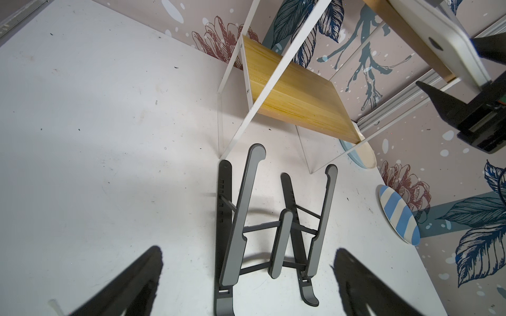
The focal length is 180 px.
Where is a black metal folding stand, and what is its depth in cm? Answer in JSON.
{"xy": [230, 239], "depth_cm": 26.2}
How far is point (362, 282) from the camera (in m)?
0.073
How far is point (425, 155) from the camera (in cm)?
69.0
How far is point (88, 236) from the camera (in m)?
0.237
